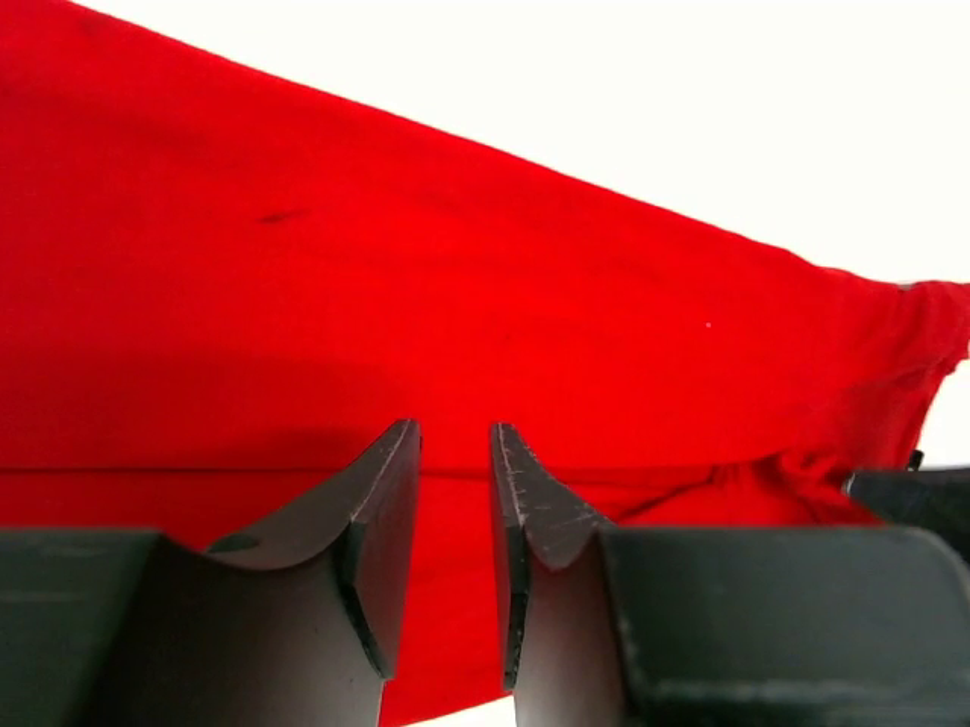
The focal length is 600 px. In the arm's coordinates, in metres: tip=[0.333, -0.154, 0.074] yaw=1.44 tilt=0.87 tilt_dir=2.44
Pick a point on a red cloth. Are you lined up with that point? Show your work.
Red cloth: pixel (261, 268)
Where the gripper would land if lowered straight down: (364, 392)
Gap right in the image ≈ -0.030 m
Gap up in the image ≈ 0.040 m
Image right, in the arm's axes = (cos(yaw), sin(yaw)) = (cos(1.44), sin(1.44)) = (0.130, 0.991)
Image up, in the arm's axes = (-sin(yaw), cos(yaw)) = (-0.991, 0.130)
Move = gap right × image right + gap up × image up = -0.030 × (0.130, 0.991) + 0.040 × (-0.991, 0.130) = (-0.044, -0.025) m
Goal = tip + move = (0.333, -0.154) + (-0.044, -0.025) = (0.289, -0.179) m
Length of the move = √((-0.044)² + (-0.025)²) = 0.051 m
Lined up (within 0.02 m)? 0.051 ≥ 0.02, so no
